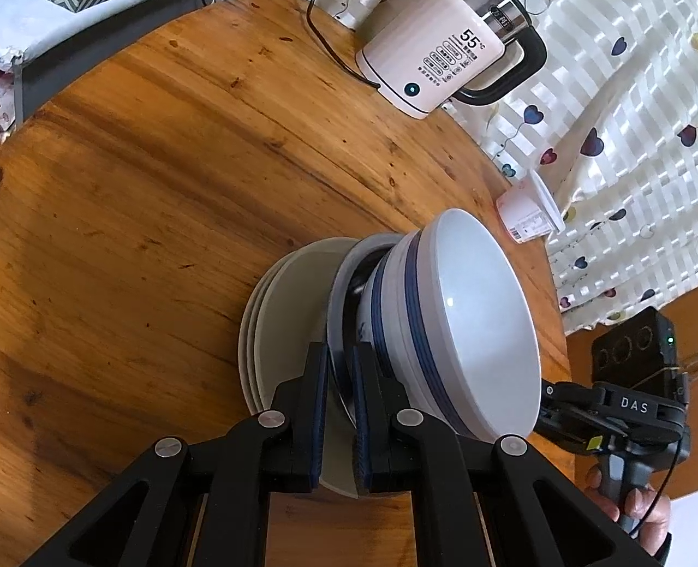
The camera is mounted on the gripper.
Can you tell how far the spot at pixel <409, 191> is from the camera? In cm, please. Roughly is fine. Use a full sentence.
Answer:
The distance from the camera to the spot at pixel <409, 191> is 34 centimetres.
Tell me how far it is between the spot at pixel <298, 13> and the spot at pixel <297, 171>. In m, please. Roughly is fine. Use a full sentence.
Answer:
In the real scene, the spot at pixel <298, 13> and the spot at pixel <297, 171> are separated by 0.34 metres, point to point.
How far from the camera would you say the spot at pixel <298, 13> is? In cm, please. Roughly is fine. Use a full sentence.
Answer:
Relative to the camera, the spot at pixel <298, 13> sits at a depth of 37 centimetres.
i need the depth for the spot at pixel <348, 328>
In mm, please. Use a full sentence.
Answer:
The distance from the camera to the spot at pixel <348, 328> is 133 millimetres.
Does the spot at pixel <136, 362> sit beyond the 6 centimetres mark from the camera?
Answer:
Yep
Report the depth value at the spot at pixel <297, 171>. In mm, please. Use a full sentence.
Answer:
The spot at pixel <297, 171> appears at a camera distance of 241 millimetres.
